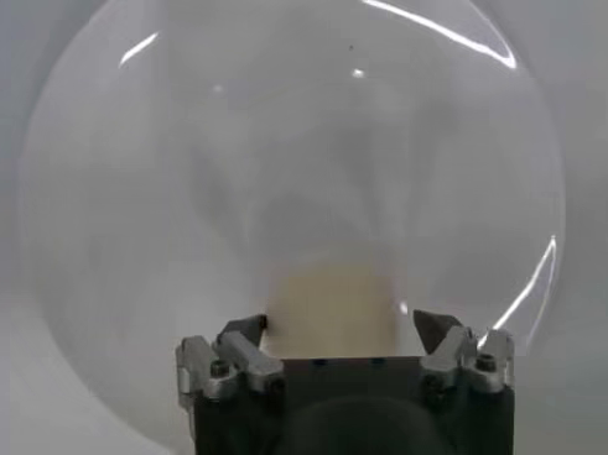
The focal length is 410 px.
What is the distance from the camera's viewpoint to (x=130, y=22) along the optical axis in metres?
0.248

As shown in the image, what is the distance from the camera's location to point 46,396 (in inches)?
10.05

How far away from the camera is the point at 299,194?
0.858 feet

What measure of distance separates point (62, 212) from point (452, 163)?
0.239 metres

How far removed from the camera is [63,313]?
24.8 cm

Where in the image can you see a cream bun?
(330,303)

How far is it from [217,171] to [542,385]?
0.252m

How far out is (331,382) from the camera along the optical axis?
0.145 metres

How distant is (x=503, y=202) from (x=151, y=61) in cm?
23.7

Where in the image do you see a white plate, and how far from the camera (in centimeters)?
[156, 186], 25.9 centimeters

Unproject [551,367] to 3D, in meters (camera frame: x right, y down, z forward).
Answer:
(0.163, 0.092, 0.254)

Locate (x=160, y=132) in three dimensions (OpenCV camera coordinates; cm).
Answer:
(-8.8, -5.8, 25.9)

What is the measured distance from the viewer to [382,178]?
26.1 cm

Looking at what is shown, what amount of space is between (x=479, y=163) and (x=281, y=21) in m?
0.156

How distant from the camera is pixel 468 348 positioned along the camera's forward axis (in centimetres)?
16.7

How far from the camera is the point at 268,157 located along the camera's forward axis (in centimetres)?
26.3
